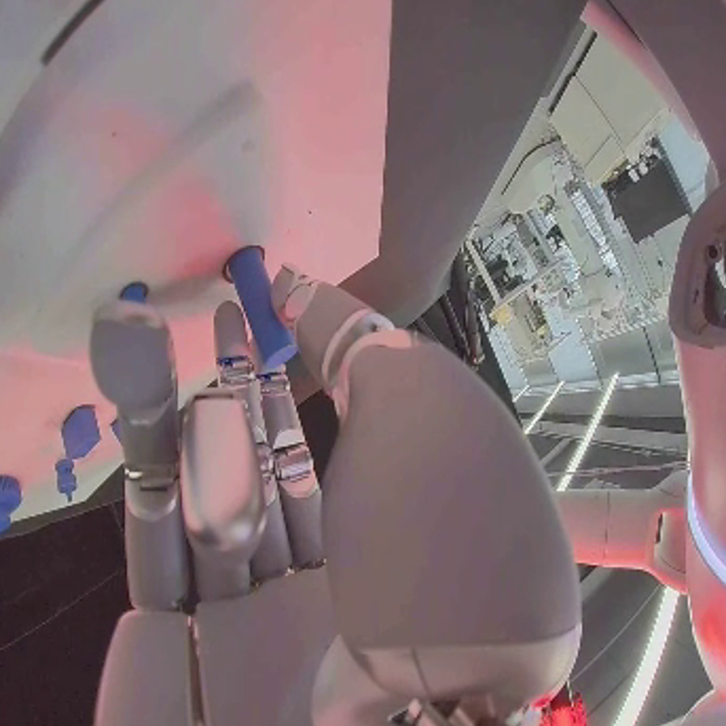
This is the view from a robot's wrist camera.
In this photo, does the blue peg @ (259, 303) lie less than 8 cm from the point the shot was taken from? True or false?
False
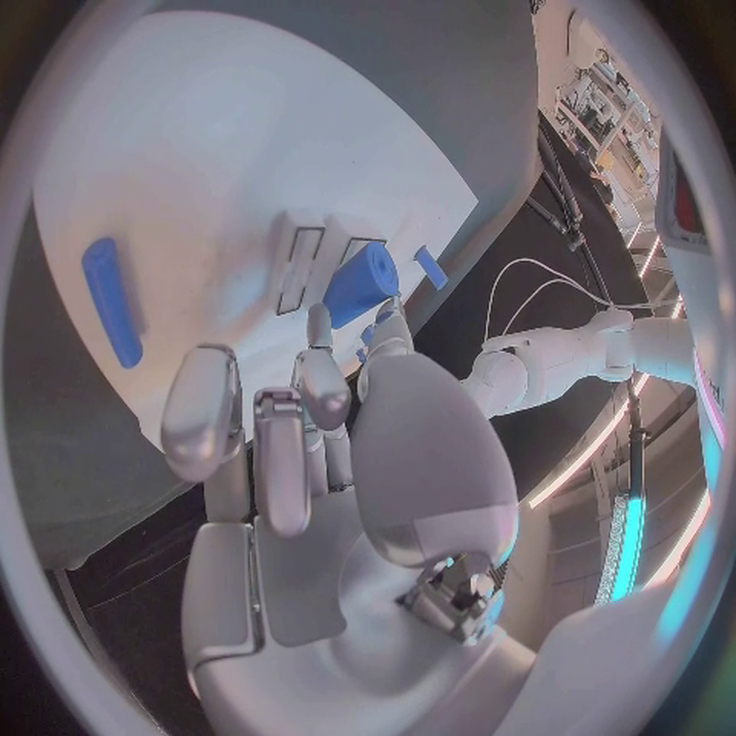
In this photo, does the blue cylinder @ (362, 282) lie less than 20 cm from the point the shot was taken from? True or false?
True
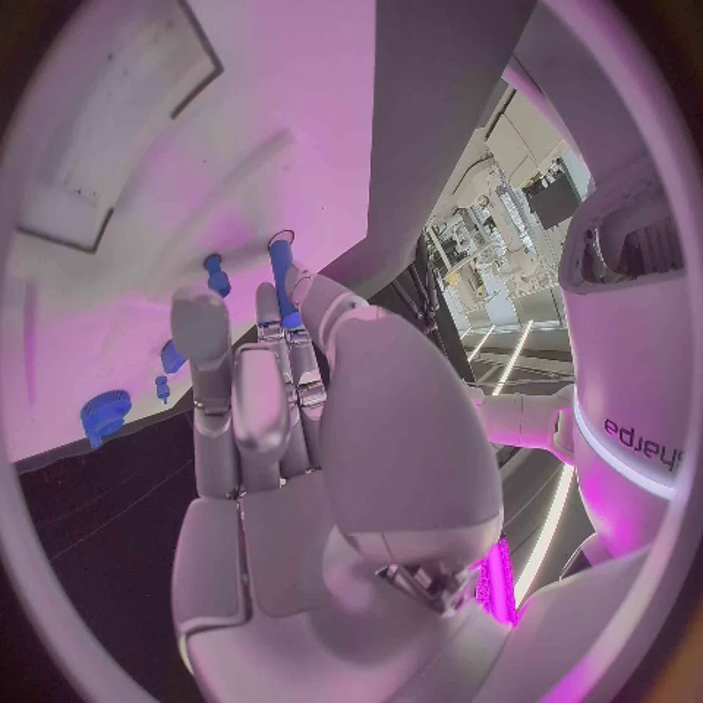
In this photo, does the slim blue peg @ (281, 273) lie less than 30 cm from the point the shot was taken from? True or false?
True
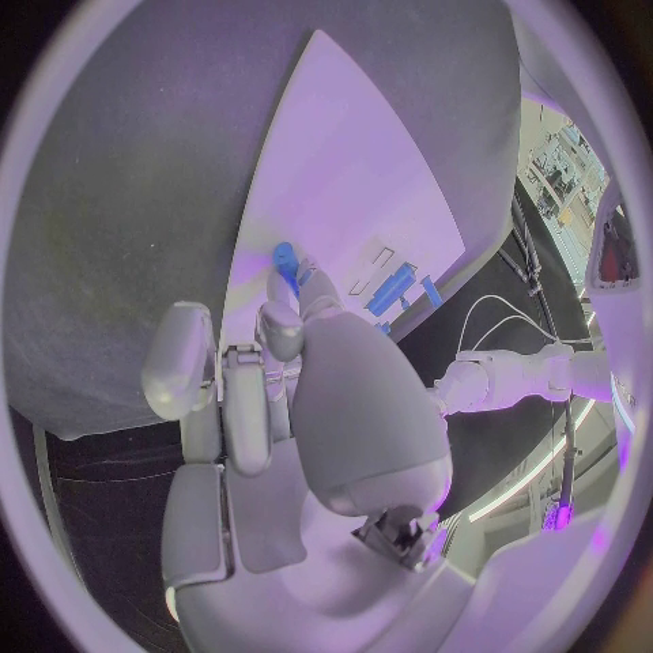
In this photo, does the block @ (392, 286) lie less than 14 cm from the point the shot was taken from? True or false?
False
